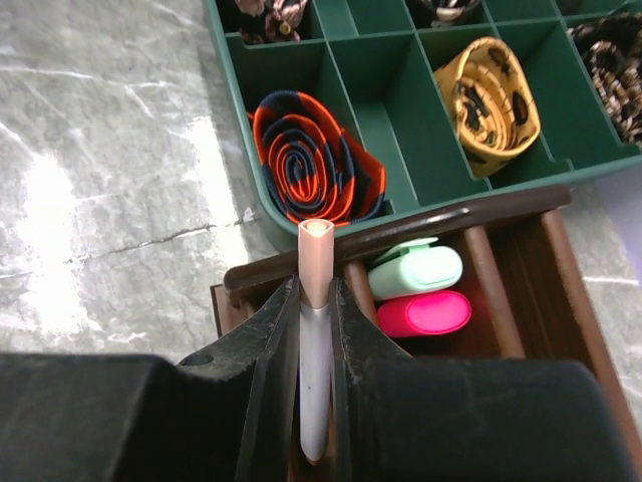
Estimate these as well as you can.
For this image, determine the depth of the pink highlighter at column 426, row 313. [inches]
5.6 inches, roughly.
Distance between the white pen at column 313, row 340 and the mint highlighter at column 416, row 271 please
[inches]
About 2.0 inches, straight-line.
How far is the dark brown wooden organiser at column 401, row 229 from the pink highlighter at column 426, row 313 (inches)?
Straight line: 1.2 inches.
Tell me the distance from the camera to the mint highlighter at column 416, row 271. [inches]
I'd say 5.2 inches.
Is the dark brown wooden organiser at column 401, row 229 more than 10 inches from where the picture was taken?
no
Between the white pen at column 313, row 340 and the point at column 31, row 165, which is nearer the lens?
The white pen at column 313, row 340 is closer.
Could you figure out which of the point at column 344, row 143 and the point at column 564, row 236 is farther away?
The point at column 344, row 143.
